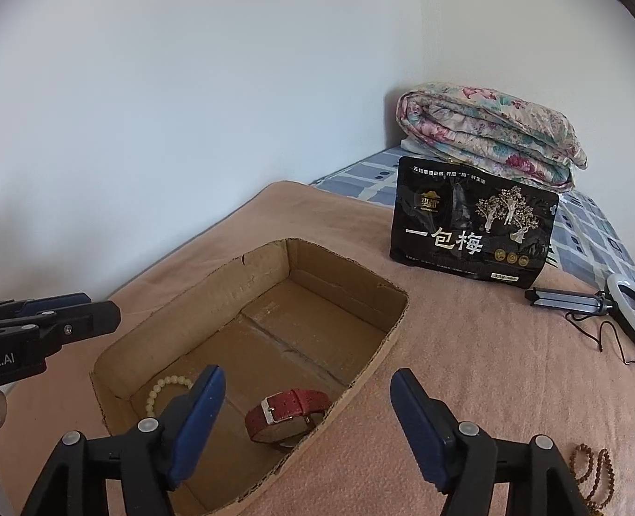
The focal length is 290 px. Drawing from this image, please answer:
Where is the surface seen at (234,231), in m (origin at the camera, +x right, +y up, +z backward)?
(-0.140, 0.047, -0.470)

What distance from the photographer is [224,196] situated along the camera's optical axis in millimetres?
508

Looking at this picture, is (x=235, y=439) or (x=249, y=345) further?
(x=249, y=345)

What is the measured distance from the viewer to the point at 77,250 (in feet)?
0.969

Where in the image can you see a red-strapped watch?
(289,414)

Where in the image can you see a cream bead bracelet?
(163, 388)

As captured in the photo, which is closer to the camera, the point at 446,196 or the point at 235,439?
the point at 235,439

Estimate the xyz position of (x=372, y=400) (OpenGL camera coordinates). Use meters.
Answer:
(0.050, -0.124, -0.228)

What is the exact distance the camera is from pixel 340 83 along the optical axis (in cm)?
68.7

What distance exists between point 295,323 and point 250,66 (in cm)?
47.0

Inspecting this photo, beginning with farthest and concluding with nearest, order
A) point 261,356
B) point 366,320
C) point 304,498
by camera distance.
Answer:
point 366,320 > point 261,356 > point 304,498

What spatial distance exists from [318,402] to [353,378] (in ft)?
0.237

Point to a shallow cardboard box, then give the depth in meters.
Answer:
[228,277], 0.292 meters

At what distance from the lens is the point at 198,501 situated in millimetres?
143

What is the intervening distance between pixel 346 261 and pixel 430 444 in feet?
0.754

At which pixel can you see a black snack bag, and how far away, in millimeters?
[472,221], 341 millimeters

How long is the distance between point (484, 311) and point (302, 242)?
24.4 centimetres

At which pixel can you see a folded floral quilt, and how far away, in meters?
(489, 132), 0.813 meters

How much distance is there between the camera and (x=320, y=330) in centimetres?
28.8

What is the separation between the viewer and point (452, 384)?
0.235 metres

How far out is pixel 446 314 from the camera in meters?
0.313

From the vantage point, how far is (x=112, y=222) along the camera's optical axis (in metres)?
0.335
